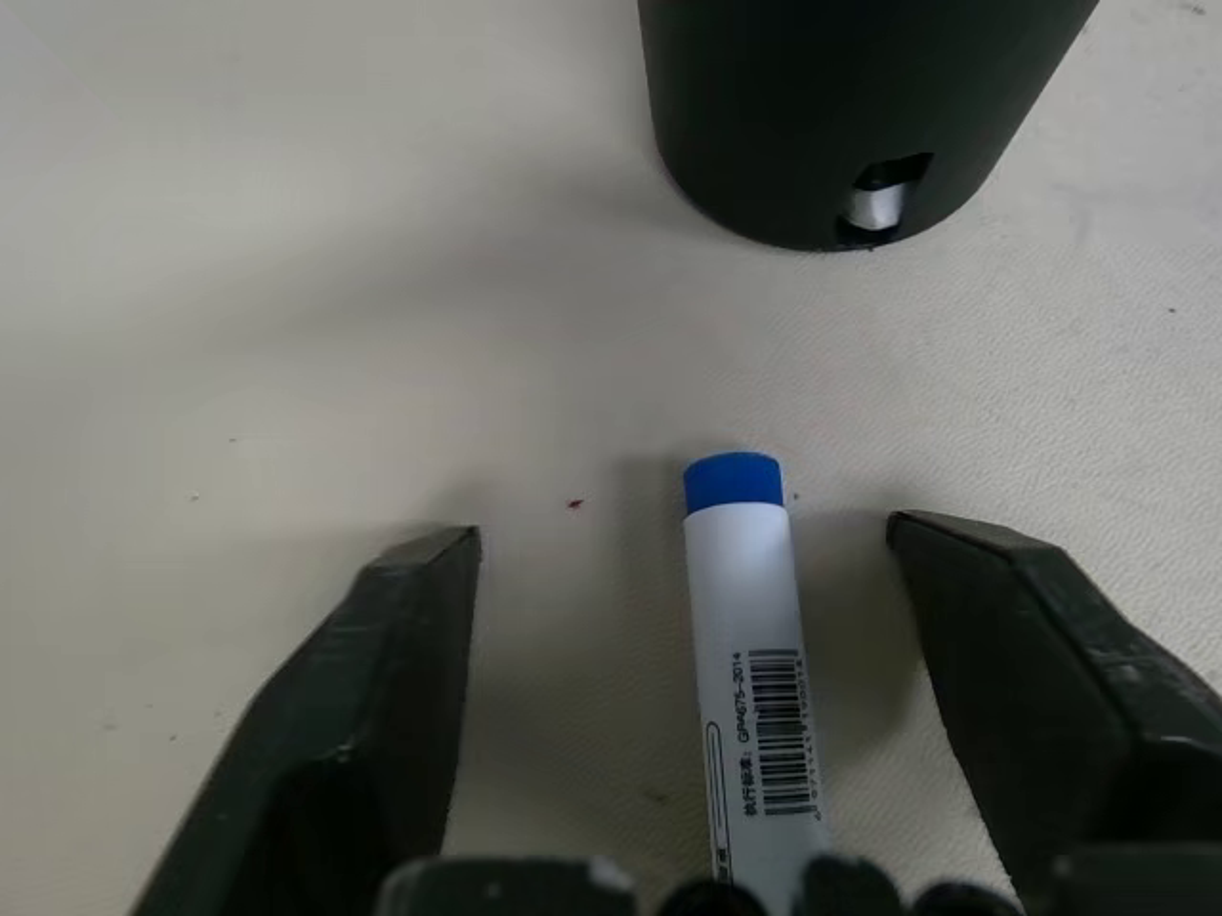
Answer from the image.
object length the blue cap	0.012 metres
